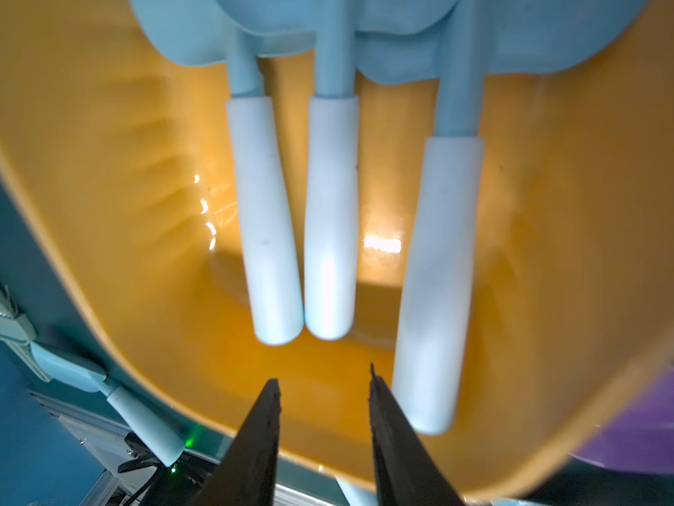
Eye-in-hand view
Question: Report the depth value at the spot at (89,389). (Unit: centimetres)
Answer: 31.5 cm

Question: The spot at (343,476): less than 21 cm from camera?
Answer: yes

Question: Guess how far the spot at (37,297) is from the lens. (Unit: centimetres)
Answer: 25.7 cm

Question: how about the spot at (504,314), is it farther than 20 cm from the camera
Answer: no

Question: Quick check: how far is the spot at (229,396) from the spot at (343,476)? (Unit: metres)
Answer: 0.059 m

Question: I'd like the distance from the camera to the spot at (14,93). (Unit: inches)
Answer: 2.7 in

